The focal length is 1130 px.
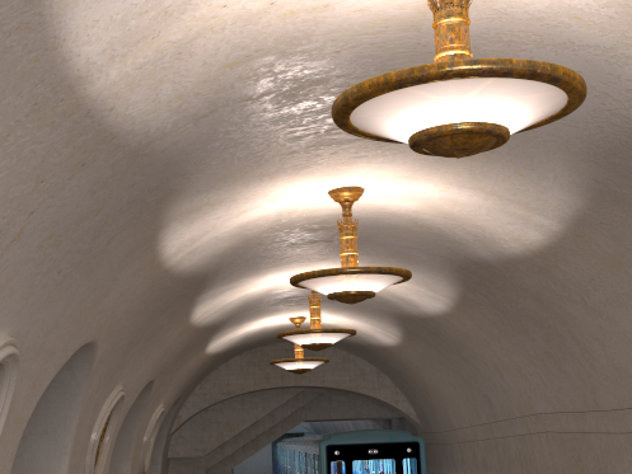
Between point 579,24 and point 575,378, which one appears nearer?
point 579,24

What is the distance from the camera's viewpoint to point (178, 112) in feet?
19.7

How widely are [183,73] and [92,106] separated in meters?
0.57

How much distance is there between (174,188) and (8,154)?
269cm

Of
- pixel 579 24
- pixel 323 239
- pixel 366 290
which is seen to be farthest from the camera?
pixel 323 239

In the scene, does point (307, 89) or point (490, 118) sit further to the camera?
point (307, 89)

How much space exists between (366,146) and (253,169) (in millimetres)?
825

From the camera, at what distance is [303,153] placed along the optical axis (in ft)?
26.3

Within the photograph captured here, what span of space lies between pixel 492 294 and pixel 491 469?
20.3 ft

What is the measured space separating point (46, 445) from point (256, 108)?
17.6 ft

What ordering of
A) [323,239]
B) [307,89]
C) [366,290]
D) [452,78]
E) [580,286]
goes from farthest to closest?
[323,239]
[580,286]
[366,290]
[307,89]
[452,78]

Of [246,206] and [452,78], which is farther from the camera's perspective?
[246,206]

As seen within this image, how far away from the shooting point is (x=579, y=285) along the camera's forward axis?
10.00 metres

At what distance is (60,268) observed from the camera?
272 inches

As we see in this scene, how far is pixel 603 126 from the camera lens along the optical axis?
688 centimetres

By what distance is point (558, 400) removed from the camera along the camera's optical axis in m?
12.9

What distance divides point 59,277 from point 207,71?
206 centimetres

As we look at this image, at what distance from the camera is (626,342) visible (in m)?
10.0

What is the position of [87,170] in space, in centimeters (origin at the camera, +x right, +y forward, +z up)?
(-120, 586, 35)

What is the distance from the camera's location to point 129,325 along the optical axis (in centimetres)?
1060

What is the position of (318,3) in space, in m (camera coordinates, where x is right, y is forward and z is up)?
(0.01, 5.29, 1.08)

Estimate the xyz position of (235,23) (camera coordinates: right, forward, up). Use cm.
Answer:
(-37, 519, 97)

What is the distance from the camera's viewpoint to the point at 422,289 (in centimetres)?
1387
